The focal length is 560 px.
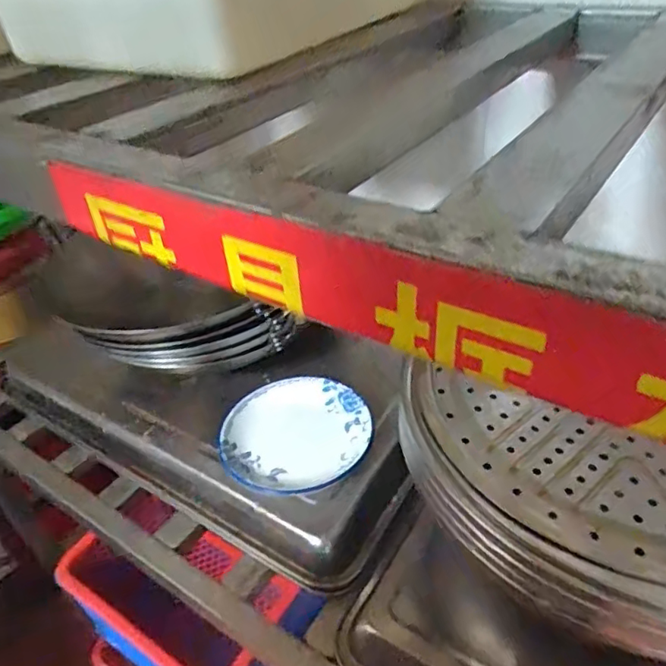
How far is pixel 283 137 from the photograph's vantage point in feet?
1.205

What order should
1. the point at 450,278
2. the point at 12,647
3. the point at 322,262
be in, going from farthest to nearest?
the point at 12,647, the point at 322,262, the point at 450,278

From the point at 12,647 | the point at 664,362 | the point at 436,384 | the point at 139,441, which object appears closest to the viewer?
the point at 664,362

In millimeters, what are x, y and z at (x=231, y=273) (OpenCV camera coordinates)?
(-40, -24, 222)

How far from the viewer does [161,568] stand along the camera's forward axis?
1.881 feet

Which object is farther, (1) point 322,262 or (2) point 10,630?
(2) point 10,630

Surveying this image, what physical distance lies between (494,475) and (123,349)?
1.228ft

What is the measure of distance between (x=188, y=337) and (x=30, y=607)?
1.226 m

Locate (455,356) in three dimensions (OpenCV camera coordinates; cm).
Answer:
(4.0, 0.8, 18.2)

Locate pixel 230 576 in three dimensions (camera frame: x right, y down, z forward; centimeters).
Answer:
(-10.2, 24.1, 55.2)

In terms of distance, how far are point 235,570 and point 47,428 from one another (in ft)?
1.070

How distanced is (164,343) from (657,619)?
1.451 ft

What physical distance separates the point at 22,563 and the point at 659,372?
1573 millimetres

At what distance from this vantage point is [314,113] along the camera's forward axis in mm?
380

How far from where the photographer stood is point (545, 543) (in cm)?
34.3

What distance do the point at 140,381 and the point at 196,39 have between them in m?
0.406

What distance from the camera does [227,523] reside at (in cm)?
57.3

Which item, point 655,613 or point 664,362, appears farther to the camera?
point 655,613

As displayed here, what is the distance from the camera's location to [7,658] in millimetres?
1325

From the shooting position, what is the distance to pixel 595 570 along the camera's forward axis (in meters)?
0.328

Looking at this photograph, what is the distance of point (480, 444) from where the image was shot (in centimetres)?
40.2

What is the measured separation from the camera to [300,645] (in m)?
0.497

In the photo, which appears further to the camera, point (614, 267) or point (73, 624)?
point (73, 624)
